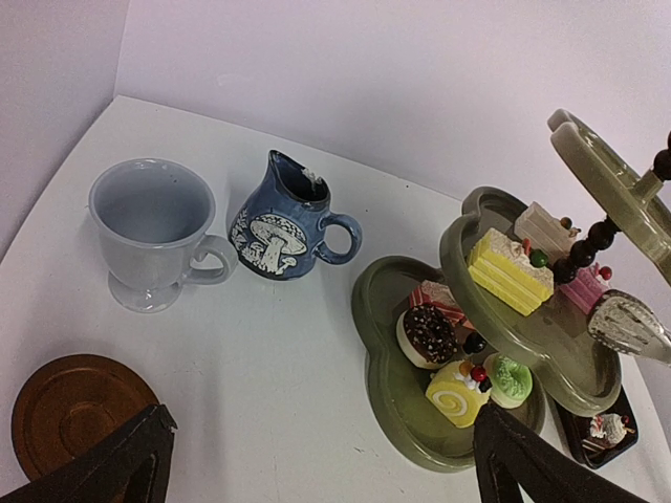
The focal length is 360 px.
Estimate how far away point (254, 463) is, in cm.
21.8
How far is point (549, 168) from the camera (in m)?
0.626
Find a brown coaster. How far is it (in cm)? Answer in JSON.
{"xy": [80, 397], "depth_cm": 18.5}
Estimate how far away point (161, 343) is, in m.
0.250
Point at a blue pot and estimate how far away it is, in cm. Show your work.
Pixel: (278, 231)
Edge pixels: (246, 201), (352, 256)
Apparent size = √((352 − 246)² + (256 − 201)²) = 119 px
True size ≈ 11.0 cm
Distance = focal length × true size / apparent size = 360 × 11.0 / 119 = 33.3 cm
